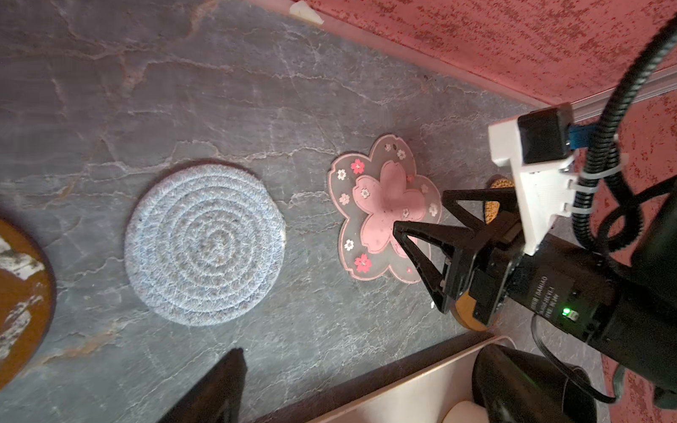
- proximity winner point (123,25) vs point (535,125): point (535,125)
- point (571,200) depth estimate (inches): 7
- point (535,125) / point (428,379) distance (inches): 10
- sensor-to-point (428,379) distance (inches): 12
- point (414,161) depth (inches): 13
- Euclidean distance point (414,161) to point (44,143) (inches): 12
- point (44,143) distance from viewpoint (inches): 7
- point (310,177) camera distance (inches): 11
